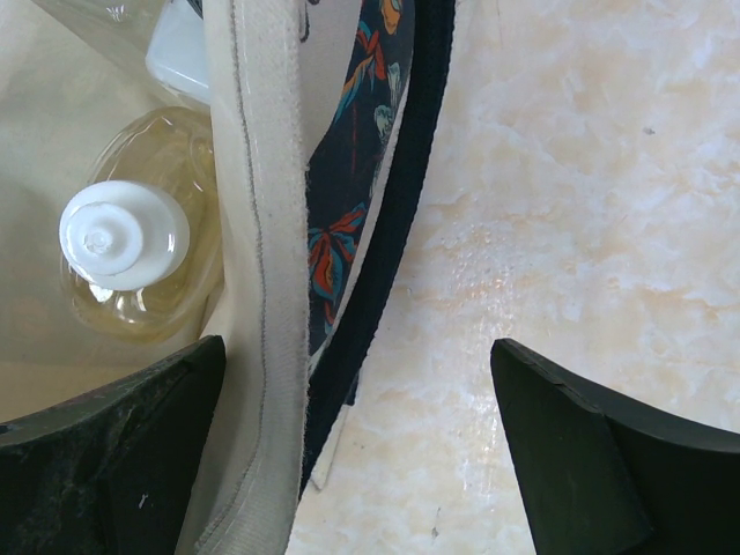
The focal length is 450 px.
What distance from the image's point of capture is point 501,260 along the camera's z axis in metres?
0.29

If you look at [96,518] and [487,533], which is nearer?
[96,518]

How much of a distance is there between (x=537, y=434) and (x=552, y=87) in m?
0.24

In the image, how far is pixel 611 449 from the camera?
7.9 centimetres

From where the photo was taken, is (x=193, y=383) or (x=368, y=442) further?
(x=368, y=442)

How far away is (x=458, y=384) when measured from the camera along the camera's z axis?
0.29 meters

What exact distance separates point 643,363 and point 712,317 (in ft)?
0.17

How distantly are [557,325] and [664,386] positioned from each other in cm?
7.8

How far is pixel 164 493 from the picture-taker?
0.340 feet

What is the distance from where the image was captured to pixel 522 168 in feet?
0.93

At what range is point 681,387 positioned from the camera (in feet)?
0.93

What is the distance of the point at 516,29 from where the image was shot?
279 millimetres

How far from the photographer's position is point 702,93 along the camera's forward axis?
27.3 centimetres

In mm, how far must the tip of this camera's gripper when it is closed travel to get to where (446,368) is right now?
159

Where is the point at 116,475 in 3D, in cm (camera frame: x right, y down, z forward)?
(-4.7, 3.6, 8.3)

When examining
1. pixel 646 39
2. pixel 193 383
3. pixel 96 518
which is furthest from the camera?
pixel 646 39

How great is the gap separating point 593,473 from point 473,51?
26.8cm

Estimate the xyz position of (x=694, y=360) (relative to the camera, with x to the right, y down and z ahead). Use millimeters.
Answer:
(204, 50, 282)

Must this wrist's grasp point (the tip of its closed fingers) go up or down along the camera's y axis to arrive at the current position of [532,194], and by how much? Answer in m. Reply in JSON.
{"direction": "up", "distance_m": 0.074}

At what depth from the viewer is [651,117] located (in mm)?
276

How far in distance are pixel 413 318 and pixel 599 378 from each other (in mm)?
125

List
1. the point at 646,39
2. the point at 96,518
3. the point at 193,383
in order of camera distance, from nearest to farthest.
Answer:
the point at 96,518, the point at 193,383, the point at 646,39

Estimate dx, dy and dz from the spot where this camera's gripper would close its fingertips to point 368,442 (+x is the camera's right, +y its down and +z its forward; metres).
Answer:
(0.003, 0.087, 0.152)

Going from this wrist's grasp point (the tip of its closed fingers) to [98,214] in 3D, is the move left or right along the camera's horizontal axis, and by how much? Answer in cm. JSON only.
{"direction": "left", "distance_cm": 6.7}

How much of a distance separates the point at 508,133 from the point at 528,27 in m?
0.07

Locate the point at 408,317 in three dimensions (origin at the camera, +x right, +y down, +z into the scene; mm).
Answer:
(25, 23, 294)

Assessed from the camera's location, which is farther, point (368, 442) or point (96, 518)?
point (368, 442)
